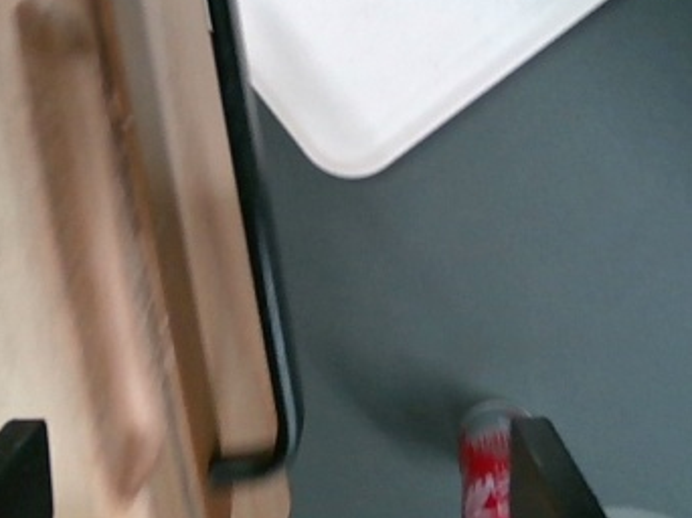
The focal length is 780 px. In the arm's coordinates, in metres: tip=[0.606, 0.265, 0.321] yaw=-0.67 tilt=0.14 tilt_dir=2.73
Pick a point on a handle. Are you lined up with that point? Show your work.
Handle: pixel (253, 205)
Going straight down, the gripper lands at: (379, 162)
Error right in the picture ≈ -0.019 m
Error up in the picture ≈ 0.030 m, after correcting for the viewing angle (in raw pixels, the point is below the landing spot)
Picture right, in the arm's axes = (cos(yaw), sin(yaw)) = (cos(-0.67), sin(-0.67)) = (0.784, -0.621)
Picture up, in the arm's axes = (-sin(yaw), cos(yaw)) = (0.621, 0.784)
Move = error right · picture right + error up · picture up = -0.019 · (0.784, -0.621) + 0.030 · (0.621, 0.784) = (0.004, 0.035) m
New position = tip + move = (0.606, 0.265) + (0.004, 0.035) = (0.610, 0.300) m
Distance to move = √(0.004² + 0.035²) = 0.035 m
Lined up (within 0.02 m)? 0.035 ≥ 0.02, so no
